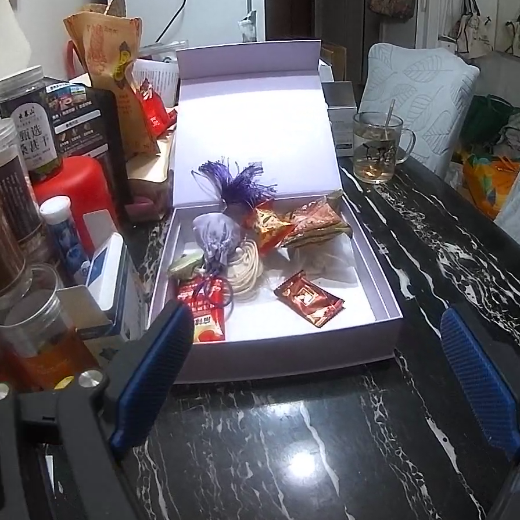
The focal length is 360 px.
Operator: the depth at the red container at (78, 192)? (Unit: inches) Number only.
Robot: 12.0
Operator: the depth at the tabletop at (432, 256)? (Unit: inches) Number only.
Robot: 17.6
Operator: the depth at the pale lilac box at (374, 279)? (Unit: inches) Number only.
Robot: 14.1
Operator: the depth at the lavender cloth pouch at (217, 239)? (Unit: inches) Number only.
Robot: 15.5
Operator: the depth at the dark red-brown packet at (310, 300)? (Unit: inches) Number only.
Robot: 14.4
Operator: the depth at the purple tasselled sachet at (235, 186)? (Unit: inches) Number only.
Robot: 17.1
